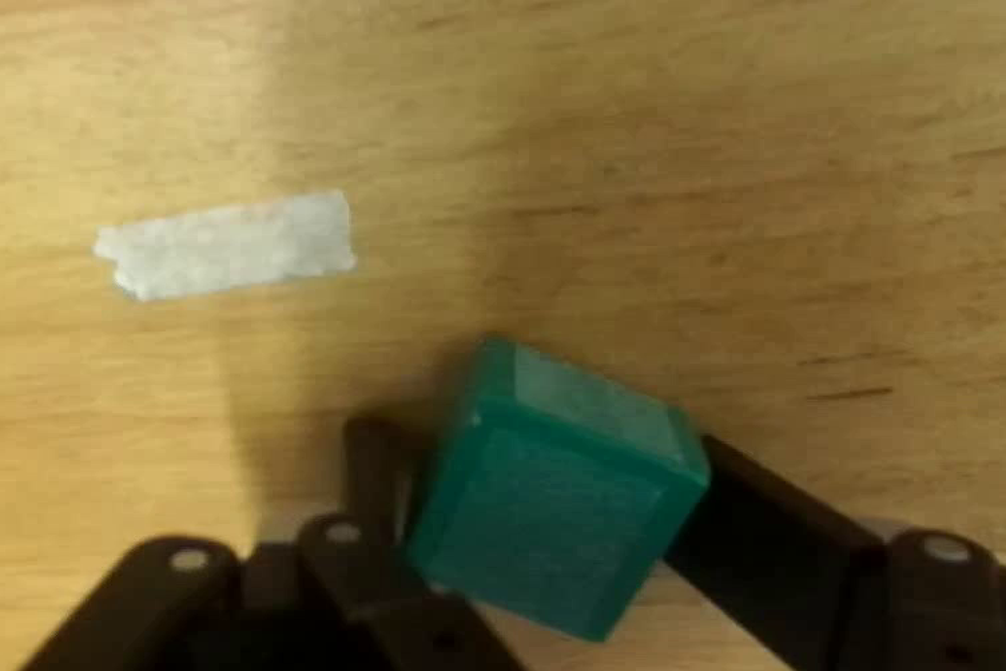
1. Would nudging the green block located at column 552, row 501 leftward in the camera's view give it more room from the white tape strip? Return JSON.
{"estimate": "no"}
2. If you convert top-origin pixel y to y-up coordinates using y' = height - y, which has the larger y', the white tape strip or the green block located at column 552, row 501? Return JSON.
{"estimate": "the white tape strip"}
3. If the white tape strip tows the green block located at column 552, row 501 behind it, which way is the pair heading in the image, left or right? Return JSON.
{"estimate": "left"}
